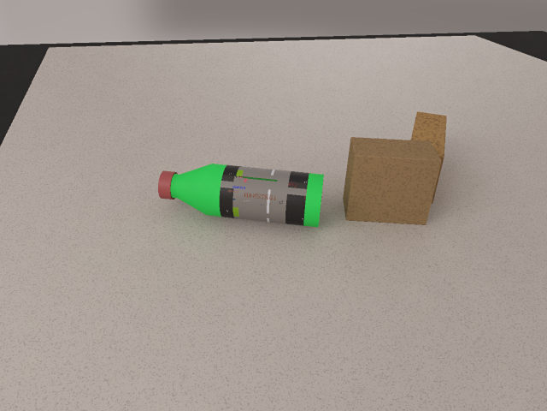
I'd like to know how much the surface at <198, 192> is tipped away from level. 70 deg.
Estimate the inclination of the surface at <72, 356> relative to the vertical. 90 deg.
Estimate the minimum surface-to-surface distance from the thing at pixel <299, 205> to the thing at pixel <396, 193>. 27 mm.
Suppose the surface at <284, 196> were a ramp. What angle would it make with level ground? 58 deg.
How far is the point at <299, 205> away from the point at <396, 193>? 105 mm.
